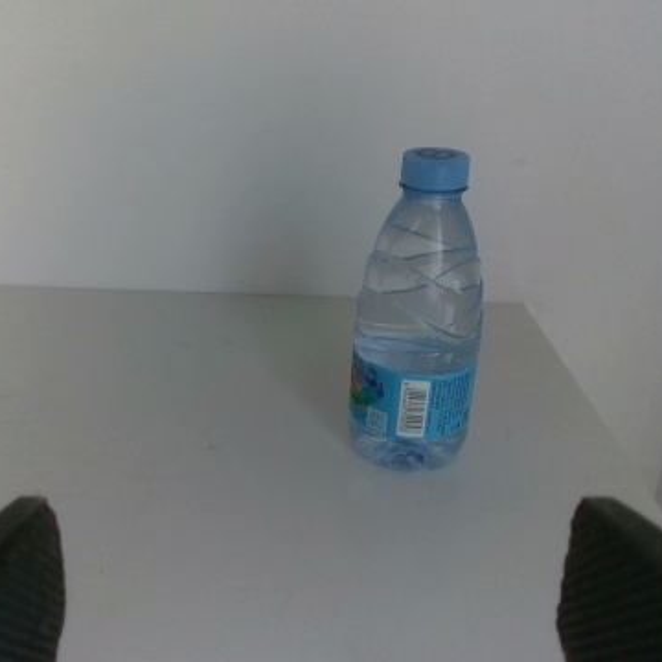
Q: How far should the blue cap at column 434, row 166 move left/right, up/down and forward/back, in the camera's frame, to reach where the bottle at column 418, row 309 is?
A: left by 0.3 centimetres / down by 6.6 centimetres / forward by 2.4 centimetres
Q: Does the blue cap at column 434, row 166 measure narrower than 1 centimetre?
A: no
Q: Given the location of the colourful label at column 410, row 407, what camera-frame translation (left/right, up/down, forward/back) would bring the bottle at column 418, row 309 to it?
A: left by 0.1 centimetres / down by 4.9 centimetres / forward by 1.7 centimetres
